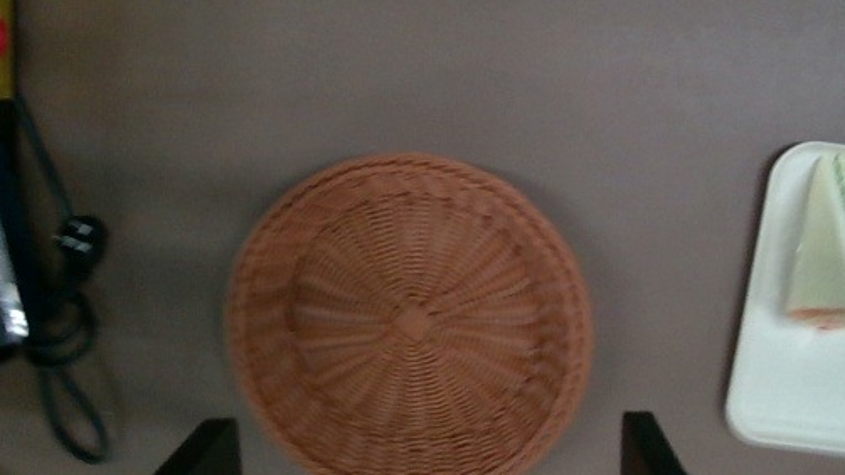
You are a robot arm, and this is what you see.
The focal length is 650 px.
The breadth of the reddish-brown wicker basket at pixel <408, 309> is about 291 mm.
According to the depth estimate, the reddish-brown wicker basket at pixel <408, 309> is 556 mm from the camera.
